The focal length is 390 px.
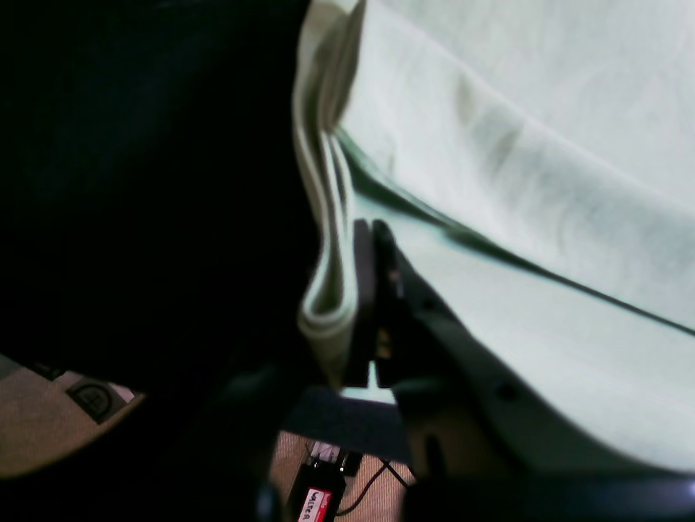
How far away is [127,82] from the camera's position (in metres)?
0.116

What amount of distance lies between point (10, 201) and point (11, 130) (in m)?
0.020

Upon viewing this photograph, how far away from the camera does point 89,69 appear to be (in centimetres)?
11.3

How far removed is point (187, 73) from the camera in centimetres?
12.0

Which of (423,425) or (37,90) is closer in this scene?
(423,425)

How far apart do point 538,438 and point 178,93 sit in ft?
0.417

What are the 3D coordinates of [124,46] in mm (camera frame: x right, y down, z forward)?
(-65, -63, 114)

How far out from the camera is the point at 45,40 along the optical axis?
11.1 cm

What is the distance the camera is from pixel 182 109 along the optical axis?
121mm

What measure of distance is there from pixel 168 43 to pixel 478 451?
13.2 cm

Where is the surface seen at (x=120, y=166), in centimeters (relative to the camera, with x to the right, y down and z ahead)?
(-6.8, -2.8, 11.8)

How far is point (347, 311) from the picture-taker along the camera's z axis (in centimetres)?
9.1

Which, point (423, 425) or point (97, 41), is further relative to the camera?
point (97, 41)

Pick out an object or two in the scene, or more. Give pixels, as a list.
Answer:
- T-shirt (562, 181)

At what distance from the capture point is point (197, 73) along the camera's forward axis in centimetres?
12.1

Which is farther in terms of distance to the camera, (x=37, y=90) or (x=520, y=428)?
(x=37, y=90)

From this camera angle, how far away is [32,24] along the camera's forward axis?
0.109m
